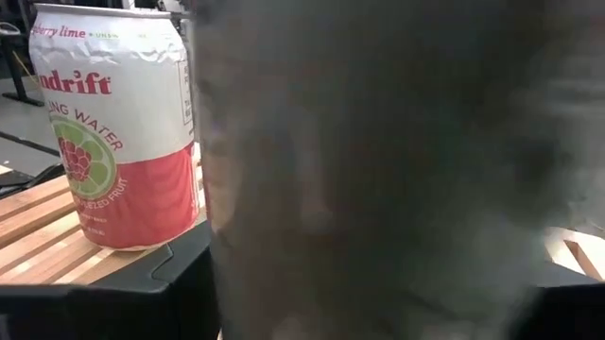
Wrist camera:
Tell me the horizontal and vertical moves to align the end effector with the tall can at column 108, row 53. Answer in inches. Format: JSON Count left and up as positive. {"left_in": 3.5, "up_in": 2.2}
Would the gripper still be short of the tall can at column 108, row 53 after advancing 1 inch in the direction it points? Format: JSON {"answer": true}
